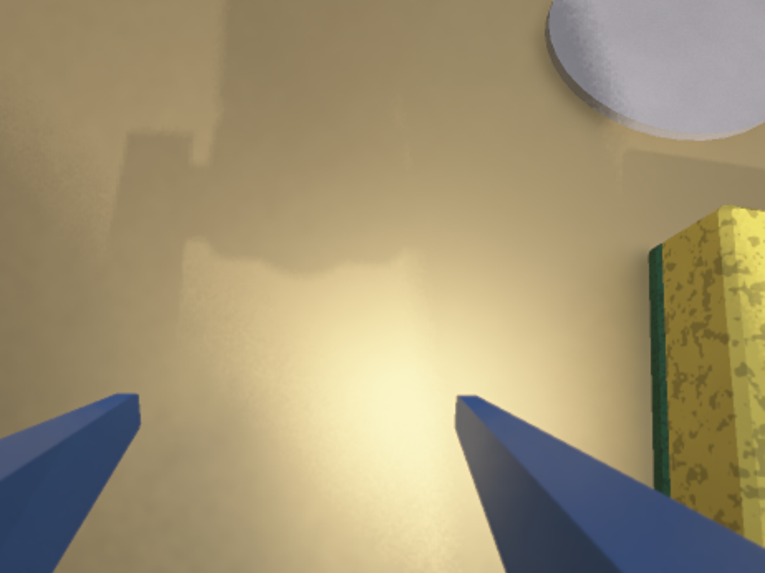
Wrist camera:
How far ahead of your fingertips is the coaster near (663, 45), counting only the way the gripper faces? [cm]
8.0 centimetres

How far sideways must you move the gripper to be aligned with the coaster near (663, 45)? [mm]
right by 140 millimetres

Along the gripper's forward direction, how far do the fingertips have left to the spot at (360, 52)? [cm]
9.1 centimetres

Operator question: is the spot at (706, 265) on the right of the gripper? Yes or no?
yes

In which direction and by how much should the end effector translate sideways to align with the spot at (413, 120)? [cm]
right by 4.0 centimetres

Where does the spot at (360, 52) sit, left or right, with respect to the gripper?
right

